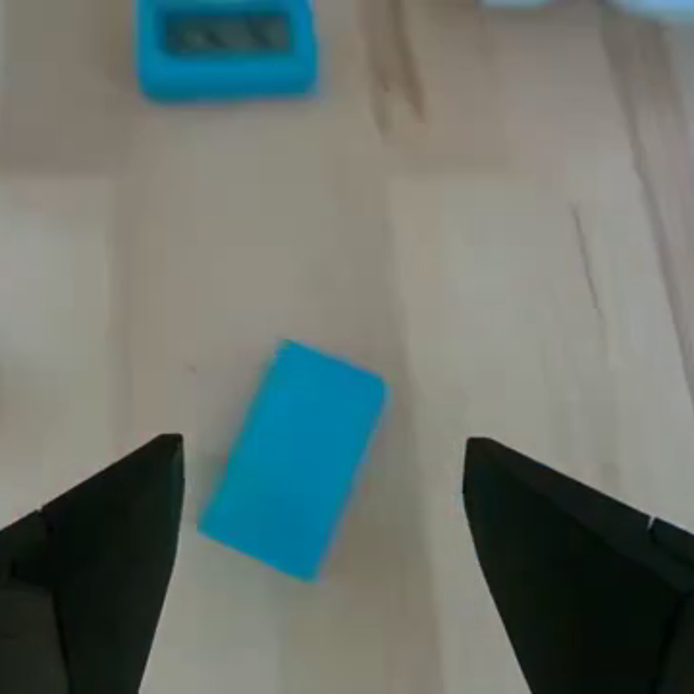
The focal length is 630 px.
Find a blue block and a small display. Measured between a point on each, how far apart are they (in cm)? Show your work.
Blue block: at (272, 511), depth ~ 17.6 cm
Small display: at (213, 35), depth ~ 22.6 cm
Difference across the image ~ 16.2 cm
Depth difference = 22.6 - 17.6 = 5.0 cm
Total distance = sqrt(difference across the image**2 + depth difference**2) = sqrt(16.2**2 + 5.0**2) = 17.0 cm
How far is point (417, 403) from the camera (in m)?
0.202
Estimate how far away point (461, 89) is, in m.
0.237
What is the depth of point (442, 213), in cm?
22.2
